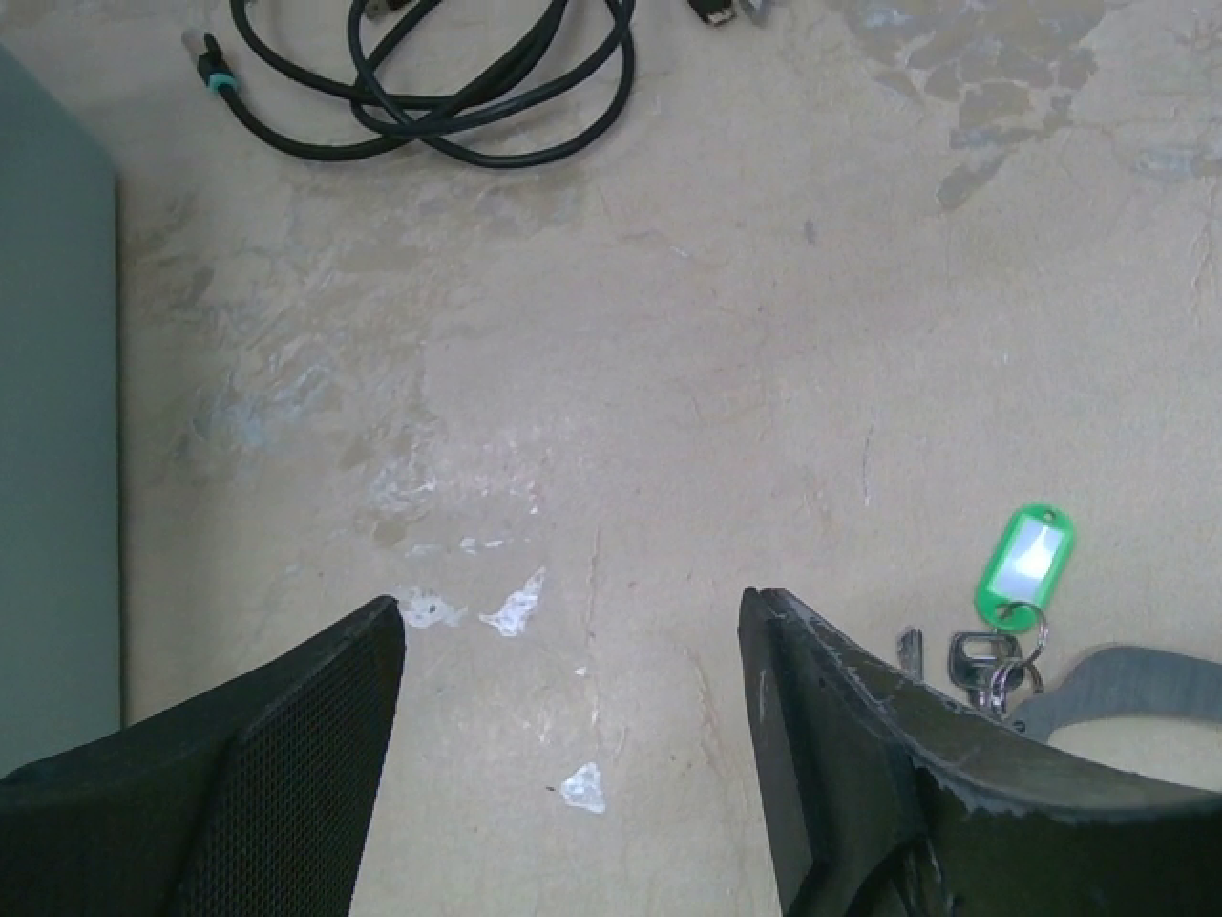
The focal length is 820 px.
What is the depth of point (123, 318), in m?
0.378
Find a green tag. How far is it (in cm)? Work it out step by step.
Position in the image: (1039, 535)
Endpoints: (995, 628), (1055, 508)
Size in the image = √((1055 - 995)² + (628 - 508)²) = 134 px
Real size ≈ 4.9 cm
Depth = focal length × real size / size in the image = 820 × 4.9 / 134 = 30.0 cm
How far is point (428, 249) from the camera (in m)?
0.361
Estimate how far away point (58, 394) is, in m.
0.317
